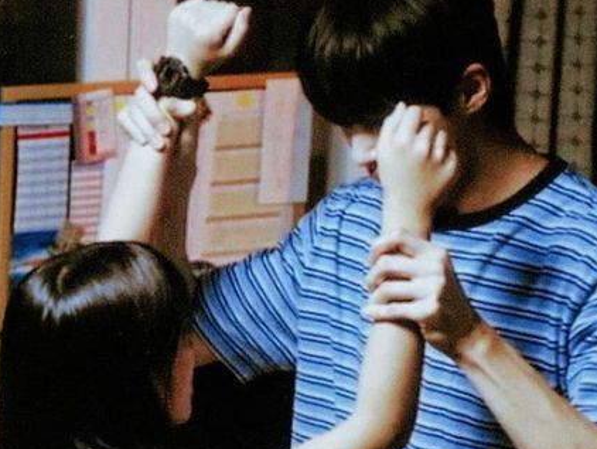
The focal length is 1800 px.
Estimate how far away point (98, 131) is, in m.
2.898
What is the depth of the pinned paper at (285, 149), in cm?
314.5
